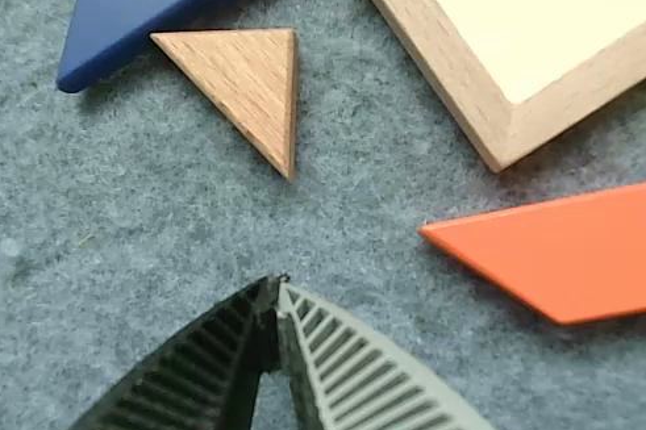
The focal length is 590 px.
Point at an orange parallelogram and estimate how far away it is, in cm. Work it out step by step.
Pixel: (633, 249)
Opposite edges: (570, 197), (591, 320)
Apparent span = √((591 − 570)² + (320 − 197)²) = 125 px
True span ≈ 2.5 cm
Depth = focal length × true span / apparent span = 590 × 2.5 / 125 = 11.8 cm
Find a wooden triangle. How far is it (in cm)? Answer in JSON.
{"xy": [245, 69], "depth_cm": 13.3}
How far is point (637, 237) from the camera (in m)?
0.12
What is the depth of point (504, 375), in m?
0.13
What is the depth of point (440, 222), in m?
0.12
